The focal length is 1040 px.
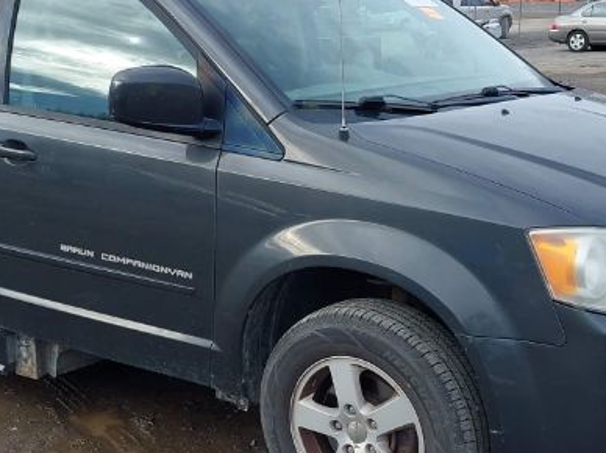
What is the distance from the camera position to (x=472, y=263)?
2.82 meters

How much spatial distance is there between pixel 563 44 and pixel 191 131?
101 feet

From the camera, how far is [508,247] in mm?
2772

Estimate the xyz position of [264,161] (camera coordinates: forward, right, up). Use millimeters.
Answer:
(3185, -117, 197)

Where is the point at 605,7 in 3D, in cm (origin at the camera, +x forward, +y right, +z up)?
(3004, 864, 626)

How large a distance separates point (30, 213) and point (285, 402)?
47.1 inches

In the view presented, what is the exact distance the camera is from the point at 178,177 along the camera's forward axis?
11.0ft

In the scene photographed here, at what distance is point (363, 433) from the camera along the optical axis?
311 cm

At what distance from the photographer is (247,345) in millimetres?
3364

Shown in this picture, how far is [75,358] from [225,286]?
3.35 feet

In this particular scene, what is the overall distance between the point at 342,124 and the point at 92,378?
2020 millimetres

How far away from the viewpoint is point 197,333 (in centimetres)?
343

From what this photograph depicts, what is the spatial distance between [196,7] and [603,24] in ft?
92.9

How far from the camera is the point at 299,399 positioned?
10.6 ft

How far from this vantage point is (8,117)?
149 inches

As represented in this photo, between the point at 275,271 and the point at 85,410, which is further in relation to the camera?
the point at 85,410

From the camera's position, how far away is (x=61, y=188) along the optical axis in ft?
11.9

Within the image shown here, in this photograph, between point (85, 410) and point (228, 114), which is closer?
point (228, 114)

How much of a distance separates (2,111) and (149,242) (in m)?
0.84

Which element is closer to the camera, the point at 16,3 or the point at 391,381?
the point at 391,381

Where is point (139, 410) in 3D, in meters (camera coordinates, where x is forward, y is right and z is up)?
(4.26, -0.67, -0.76)
